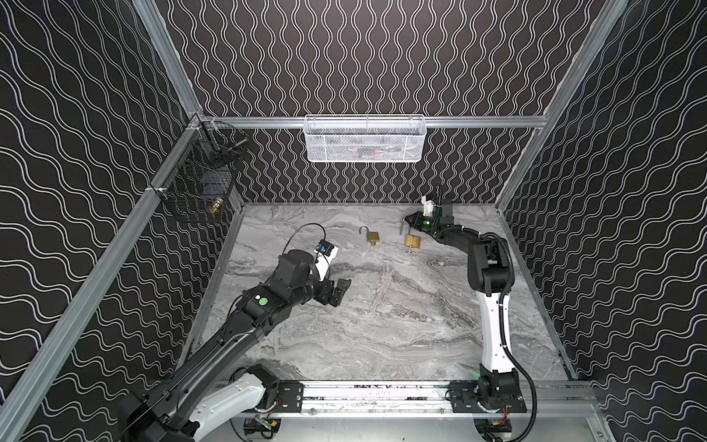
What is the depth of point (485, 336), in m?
0.686
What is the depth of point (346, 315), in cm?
91.3
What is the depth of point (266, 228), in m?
1.150
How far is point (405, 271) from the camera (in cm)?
101.9
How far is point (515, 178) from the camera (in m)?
1.123
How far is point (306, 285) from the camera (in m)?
0.618
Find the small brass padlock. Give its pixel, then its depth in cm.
(372, 237), 111.0 cm
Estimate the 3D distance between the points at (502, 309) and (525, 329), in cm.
32.1
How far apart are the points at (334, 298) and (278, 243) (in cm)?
52.3
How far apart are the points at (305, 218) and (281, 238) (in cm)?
14.0
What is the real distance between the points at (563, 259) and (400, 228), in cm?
55.2
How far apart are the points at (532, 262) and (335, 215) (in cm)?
79.6
